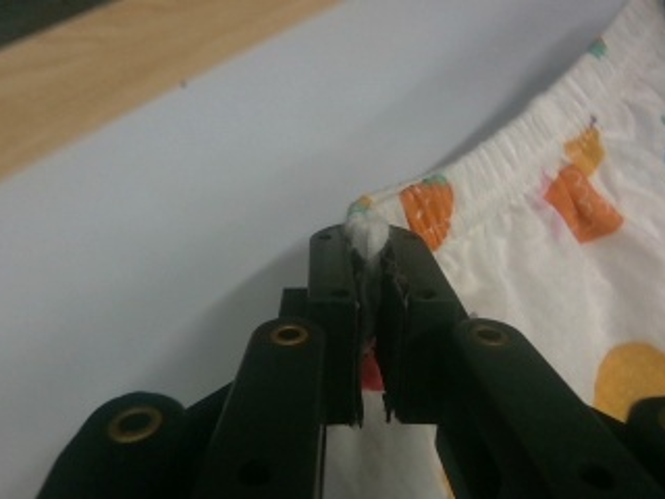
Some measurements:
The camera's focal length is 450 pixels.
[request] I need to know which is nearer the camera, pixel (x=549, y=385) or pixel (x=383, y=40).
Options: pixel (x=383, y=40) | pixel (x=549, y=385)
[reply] pixel (x=549, y=385)
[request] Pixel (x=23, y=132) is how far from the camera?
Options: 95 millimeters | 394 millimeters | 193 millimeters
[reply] 193 millimeters
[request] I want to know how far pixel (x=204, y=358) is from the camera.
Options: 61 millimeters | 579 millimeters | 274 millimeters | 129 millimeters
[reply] 129 millimeters
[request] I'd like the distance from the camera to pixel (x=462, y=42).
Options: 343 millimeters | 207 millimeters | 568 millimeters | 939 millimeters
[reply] 207 millimeters
